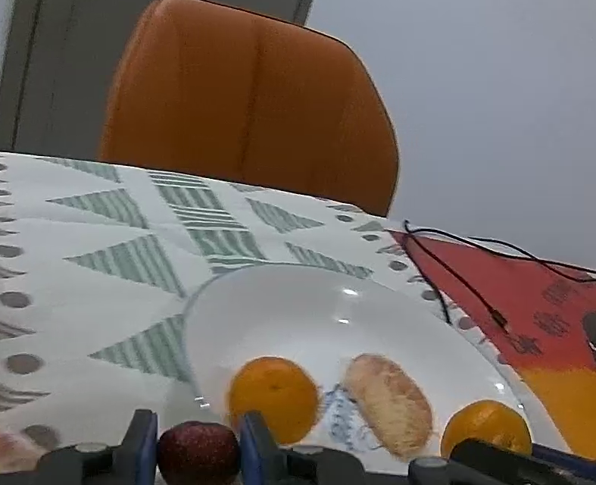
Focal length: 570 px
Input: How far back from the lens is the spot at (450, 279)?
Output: 54.0 centimetres.
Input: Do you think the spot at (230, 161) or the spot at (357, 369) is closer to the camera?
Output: The spot at (357, 369).
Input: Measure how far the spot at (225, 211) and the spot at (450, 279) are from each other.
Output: 22.9 centimetres.
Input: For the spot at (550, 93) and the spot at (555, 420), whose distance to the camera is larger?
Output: The spot at (550, 93).
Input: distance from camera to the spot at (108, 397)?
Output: 24.6 centimetres.
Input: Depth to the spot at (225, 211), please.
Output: 48.5 centimetres.
